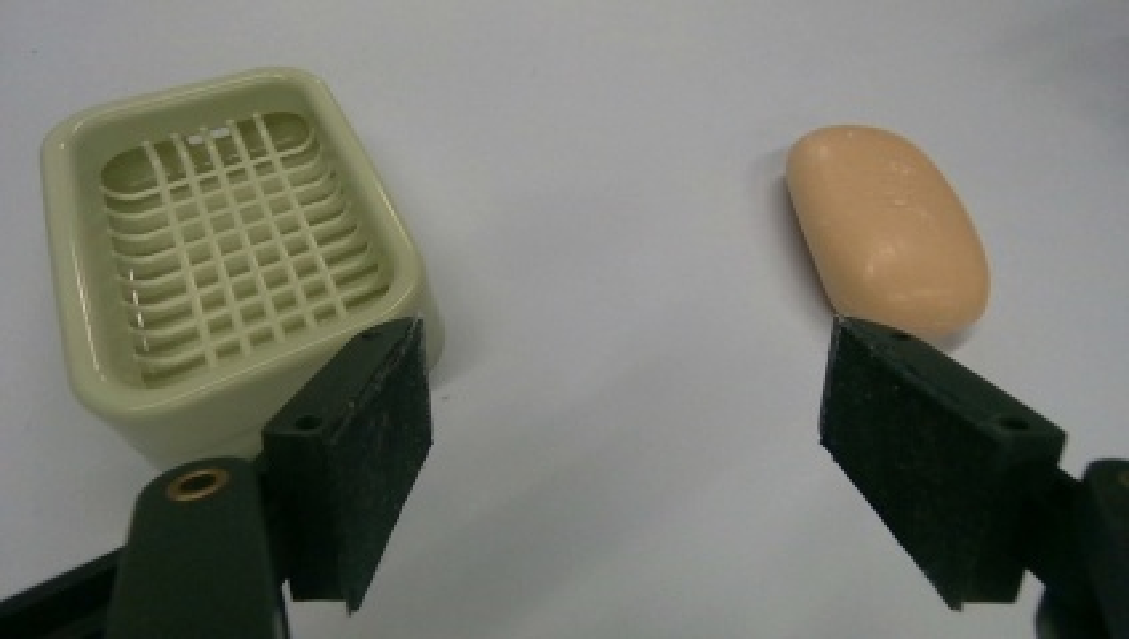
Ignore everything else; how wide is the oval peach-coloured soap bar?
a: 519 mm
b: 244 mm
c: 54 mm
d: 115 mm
c
